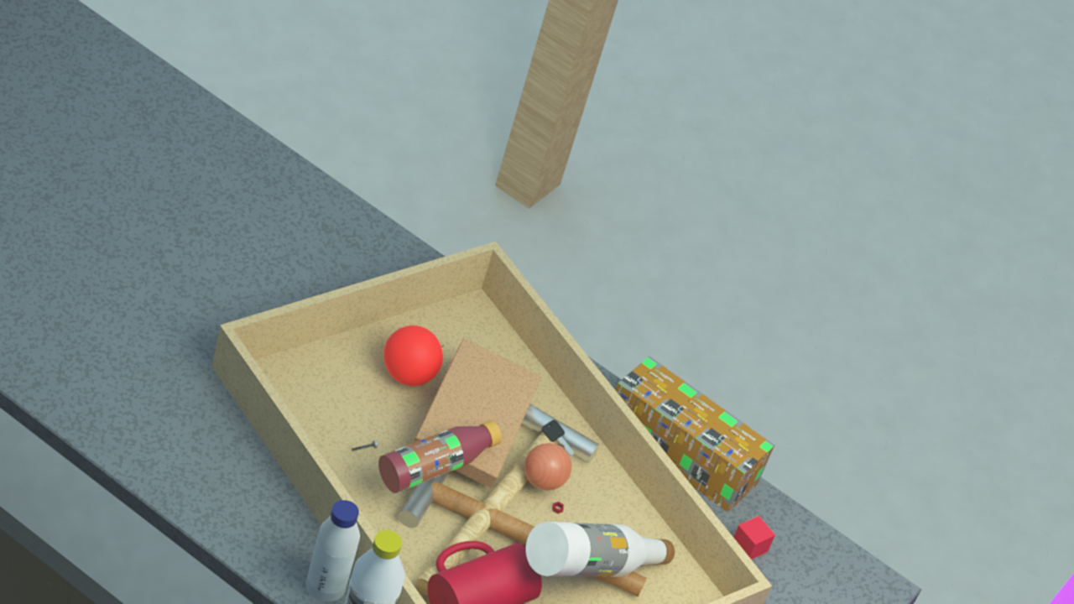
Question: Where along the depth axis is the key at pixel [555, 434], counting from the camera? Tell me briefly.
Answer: About 3.05 m from the camera.

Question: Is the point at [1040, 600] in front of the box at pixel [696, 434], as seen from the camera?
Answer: No.

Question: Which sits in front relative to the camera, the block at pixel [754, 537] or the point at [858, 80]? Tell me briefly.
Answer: The block at pixel [754, 537].

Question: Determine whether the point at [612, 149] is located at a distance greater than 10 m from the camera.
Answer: No.

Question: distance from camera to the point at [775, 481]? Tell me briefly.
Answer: Its depth is about 4.43 m.

